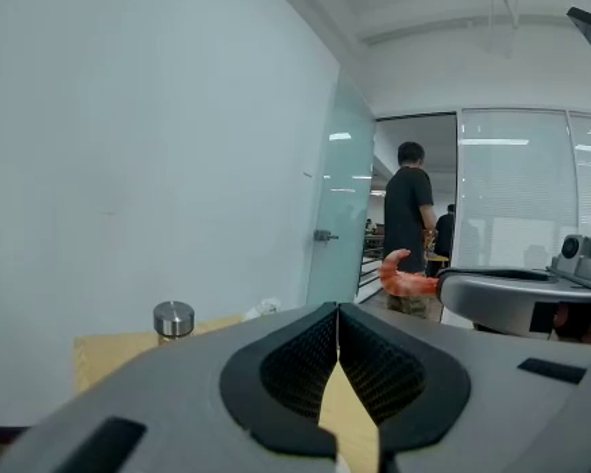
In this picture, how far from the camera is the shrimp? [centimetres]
14.7
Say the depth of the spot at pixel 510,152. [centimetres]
101.8
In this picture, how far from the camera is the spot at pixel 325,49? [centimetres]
118.4
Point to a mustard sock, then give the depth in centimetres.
no mustard sock in view
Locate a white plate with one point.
not in frame
